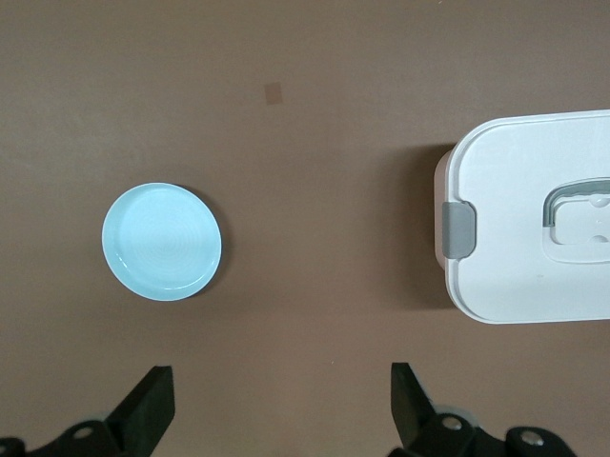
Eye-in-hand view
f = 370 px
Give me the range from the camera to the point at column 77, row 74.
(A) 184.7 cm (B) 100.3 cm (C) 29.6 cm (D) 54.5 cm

D

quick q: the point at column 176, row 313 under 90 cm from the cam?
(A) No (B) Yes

B

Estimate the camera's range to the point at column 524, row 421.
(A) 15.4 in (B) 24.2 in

B

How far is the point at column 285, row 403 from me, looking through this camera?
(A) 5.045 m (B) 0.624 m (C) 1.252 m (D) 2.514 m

B

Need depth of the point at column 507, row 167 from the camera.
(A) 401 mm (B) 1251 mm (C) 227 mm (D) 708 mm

A

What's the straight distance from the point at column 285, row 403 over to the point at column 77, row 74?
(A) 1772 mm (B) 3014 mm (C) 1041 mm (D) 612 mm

D

